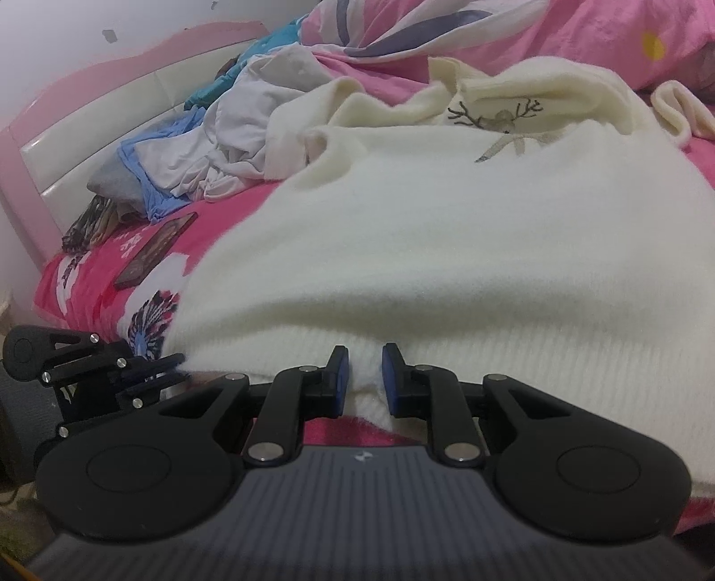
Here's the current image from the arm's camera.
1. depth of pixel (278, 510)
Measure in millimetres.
42mm
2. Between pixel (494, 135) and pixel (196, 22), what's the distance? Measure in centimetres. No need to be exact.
163cm
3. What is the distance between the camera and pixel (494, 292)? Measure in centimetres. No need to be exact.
15cm
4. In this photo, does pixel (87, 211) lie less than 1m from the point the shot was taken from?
Yes
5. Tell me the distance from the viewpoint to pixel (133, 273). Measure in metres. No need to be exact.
0.35m
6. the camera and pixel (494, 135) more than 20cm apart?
Yes
